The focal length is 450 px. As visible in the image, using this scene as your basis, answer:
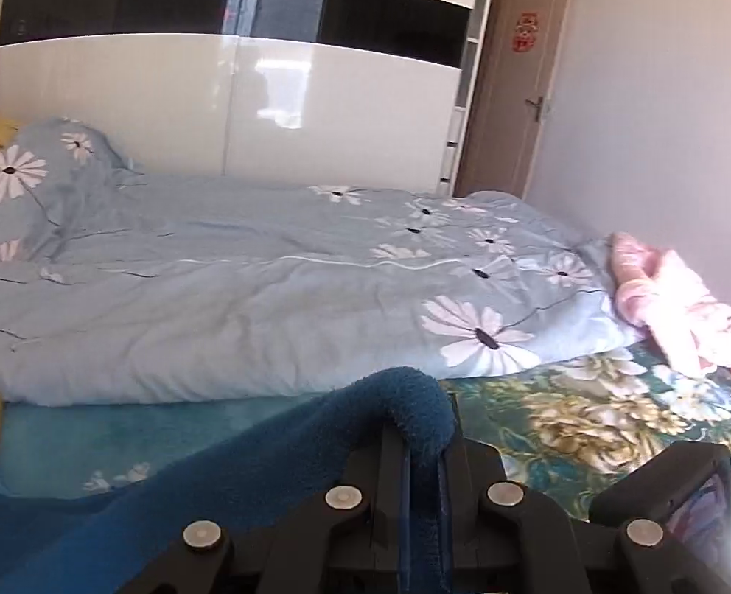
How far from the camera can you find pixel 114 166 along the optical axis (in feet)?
4.308

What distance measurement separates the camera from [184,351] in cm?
58.7

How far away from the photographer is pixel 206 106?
5.190 ft

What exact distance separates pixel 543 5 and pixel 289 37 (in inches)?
89.87

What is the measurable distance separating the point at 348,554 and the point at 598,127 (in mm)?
2964

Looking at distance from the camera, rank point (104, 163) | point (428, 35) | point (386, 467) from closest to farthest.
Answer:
point (386, 467) → point (104, 163) → point (428, 35)

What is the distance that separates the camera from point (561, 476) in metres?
0.516

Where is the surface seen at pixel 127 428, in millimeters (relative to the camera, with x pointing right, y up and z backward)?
(-314, -169, -515)

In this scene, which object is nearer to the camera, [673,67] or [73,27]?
[73,27]

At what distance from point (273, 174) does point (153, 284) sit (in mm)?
1169

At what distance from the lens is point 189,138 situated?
161.5 cm

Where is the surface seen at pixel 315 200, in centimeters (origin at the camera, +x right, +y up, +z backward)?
(-15.8, 30.0, -138.9)

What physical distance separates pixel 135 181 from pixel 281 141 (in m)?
0.648

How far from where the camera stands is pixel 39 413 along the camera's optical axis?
492mm

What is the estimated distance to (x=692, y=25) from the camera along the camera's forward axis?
1640 millimetres

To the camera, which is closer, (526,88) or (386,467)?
(386,467)

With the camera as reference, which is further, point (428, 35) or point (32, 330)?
point (428, 35)

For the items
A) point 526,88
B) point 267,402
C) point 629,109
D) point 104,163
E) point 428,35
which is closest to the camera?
point 267,402

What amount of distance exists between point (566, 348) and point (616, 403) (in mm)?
140

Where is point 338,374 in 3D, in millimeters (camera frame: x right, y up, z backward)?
(-38, -107, -628)

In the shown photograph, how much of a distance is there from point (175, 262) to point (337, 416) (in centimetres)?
78.9

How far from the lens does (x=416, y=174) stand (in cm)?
201.3

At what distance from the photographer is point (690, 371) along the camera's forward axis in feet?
2.430
